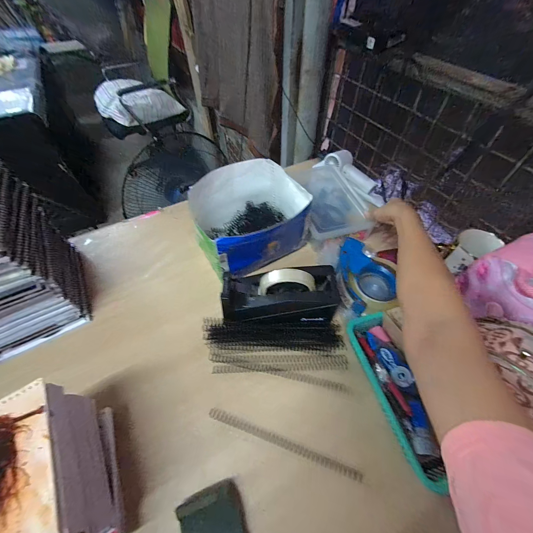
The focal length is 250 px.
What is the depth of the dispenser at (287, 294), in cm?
41.8
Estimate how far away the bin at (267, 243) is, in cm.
52.5
